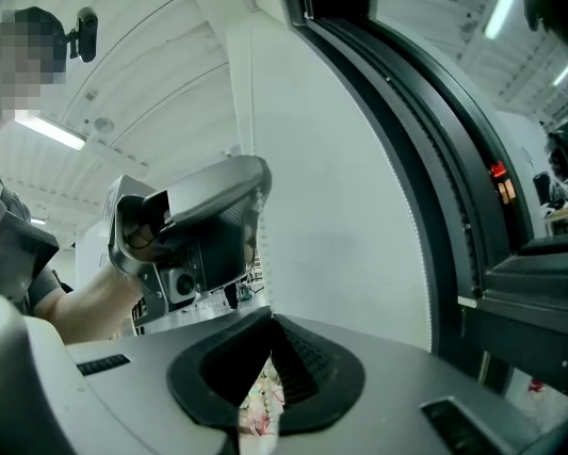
Input: How far off is the surface at (179,112) from the surface at (203,141)? Reply in plain English.
Output: Around 43 cm.
Input: I want to know how far the surface at (216,136) is from the camera. Reply in plain English.
Output: Depth: 160 cm.
Input: Depth check: is the surface at (153,115) in front of the surface at (203,141) from the camera's point of view? Write 1 for yes and 0 for no.
Output: 1
Input: Need depth of the surface at (129,161) from the camera. Reply in plain English.
Output: The depth is 146 cm.
Input: What distance is the surface at (131,158) from the camera at? Reply in plain English.
Output: It's roughly 147 cm from the lens.
